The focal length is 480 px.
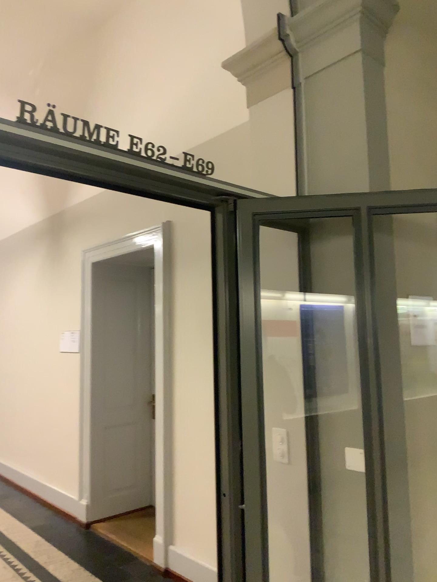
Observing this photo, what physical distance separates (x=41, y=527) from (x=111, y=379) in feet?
4.50

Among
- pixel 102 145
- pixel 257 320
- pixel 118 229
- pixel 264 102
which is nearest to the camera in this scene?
pixel 102 145

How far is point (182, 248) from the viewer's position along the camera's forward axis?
11.5 feet

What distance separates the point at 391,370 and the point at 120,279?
3.25 m

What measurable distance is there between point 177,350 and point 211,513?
1.09m

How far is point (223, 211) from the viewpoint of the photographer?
173cm

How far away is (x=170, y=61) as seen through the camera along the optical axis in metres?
3.79

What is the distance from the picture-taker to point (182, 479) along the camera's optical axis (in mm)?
3299

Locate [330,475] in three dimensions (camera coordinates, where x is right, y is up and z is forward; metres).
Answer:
(0.44, -0.75, 1.91)

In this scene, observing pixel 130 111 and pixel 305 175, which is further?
pixel 130 111

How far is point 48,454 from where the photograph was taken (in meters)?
4.78

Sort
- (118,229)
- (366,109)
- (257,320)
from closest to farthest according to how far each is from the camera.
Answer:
(257,320), (366,109), (118,229)

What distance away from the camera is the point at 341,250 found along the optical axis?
200cm

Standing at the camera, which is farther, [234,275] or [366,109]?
[366,109]

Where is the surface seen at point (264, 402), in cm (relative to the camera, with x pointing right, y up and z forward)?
(19, -48, 198)

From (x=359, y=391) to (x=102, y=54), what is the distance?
4.20 meters

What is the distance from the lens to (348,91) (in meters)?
1.97

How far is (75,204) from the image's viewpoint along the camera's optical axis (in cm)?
488

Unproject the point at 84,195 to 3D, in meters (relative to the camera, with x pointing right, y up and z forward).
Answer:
(-1.31, 0.88, 4.77)

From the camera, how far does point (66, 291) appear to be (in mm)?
4703

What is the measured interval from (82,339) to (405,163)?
331cm

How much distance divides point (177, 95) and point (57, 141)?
259 centimetres

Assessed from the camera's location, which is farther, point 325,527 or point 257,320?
point 325,527
